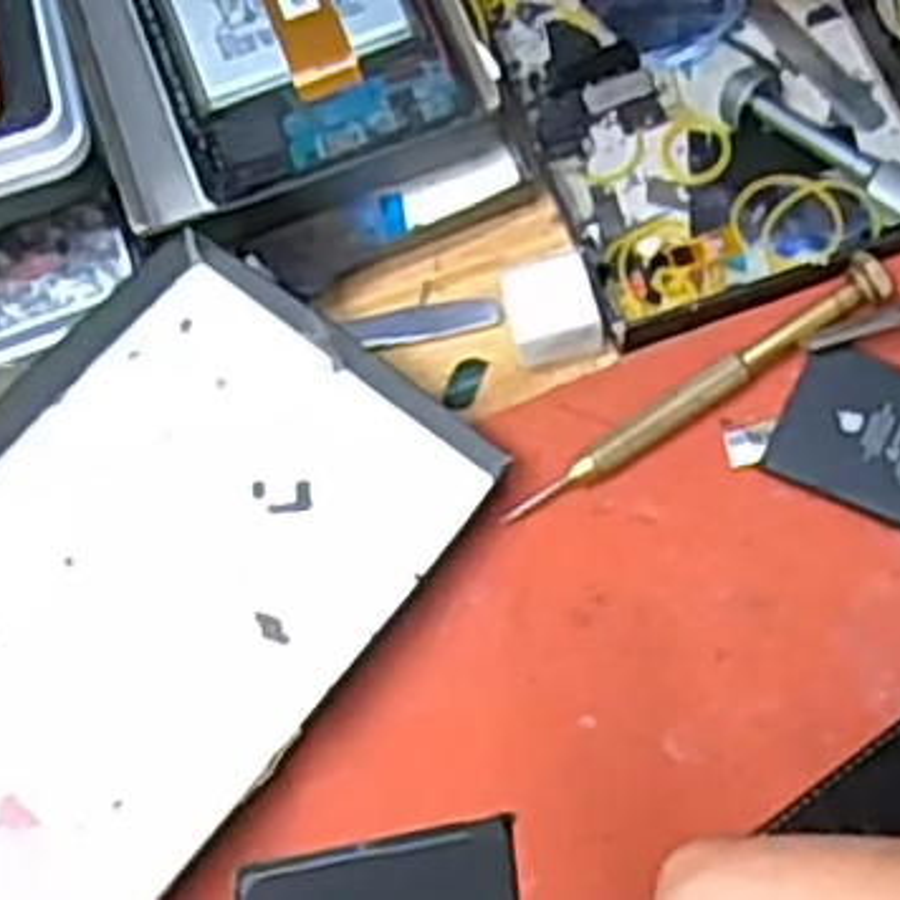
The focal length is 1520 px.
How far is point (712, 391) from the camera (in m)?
0.36
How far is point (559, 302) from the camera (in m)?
0.37
